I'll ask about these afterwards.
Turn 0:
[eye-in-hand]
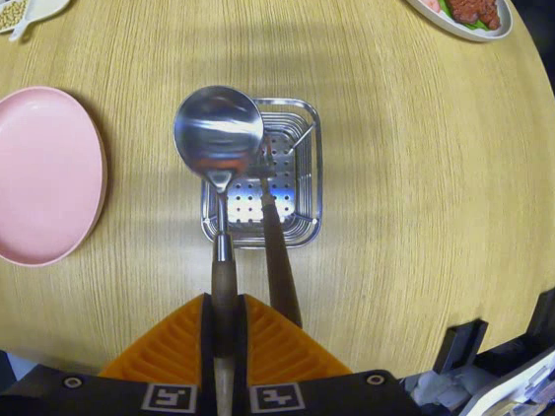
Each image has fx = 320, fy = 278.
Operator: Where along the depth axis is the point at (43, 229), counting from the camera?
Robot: Approx. 0.275 m.
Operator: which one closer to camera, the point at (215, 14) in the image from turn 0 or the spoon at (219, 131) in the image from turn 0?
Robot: The spoon at (219, 131) in the image from turn 0.
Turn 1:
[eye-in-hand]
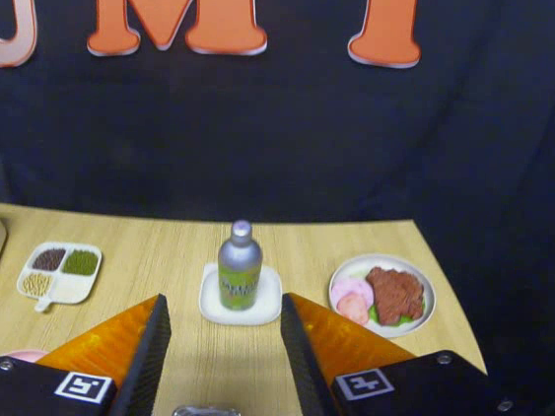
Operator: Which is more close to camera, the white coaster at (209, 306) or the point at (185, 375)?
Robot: The point at (185, 375).
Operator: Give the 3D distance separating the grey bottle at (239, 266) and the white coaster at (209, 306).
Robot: Approx. 0.145 m.
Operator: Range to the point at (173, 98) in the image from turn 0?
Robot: Approx. 0.285 m.
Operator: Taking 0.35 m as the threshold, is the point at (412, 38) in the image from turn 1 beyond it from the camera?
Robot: Yes.
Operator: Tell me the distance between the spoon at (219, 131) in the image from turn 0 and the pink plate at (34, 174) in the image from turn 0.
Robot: Approx. 0.264 m.
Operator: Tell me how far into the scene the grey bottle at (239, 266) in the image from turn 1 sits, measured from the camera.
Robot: Approx. 0.405 m.
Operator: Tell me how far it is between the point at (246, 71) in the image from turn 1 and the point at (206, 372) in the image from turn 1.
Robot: Approx. 0.559 m.
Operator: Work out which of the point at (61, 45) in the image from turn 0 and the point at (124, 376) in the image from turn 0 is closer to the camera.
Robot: The point at (124, 376) in the image from turn 0.
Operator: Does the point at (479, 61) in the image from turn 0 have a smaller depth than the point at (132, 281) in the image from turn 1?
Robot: Yes.
